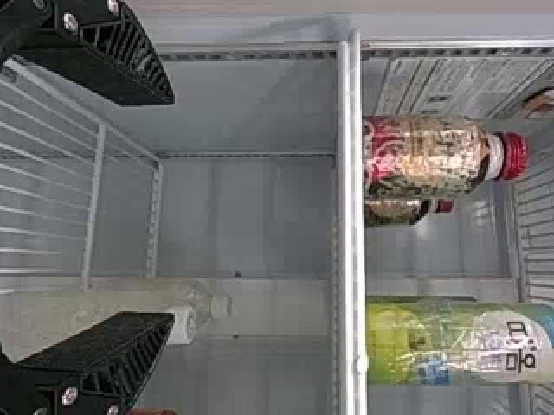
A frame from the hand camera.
Work out how far point x=165, y=54 is from point x=134, y=175. Measure in centimeters. -> 33.4
Which is the far one, point x=172, y=37 or point x=134, y=175? -> point x=134, y=175
distance from camera to point x=165, y=54 (centimeters)? -> 31.5
